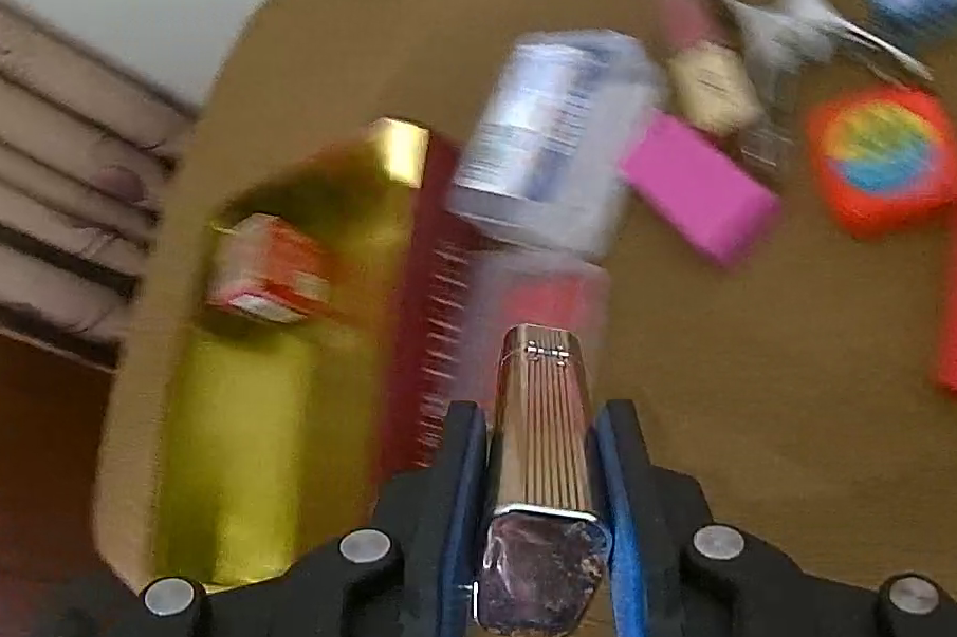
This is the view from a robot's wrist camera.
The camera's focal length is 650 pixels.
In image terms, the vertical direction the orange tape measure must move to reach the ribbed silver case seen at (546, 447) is down.
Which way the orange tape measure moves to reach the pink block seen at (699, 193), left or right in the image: left.
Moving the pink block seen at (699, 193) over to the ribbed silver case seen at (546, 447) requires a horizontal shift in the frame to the left.
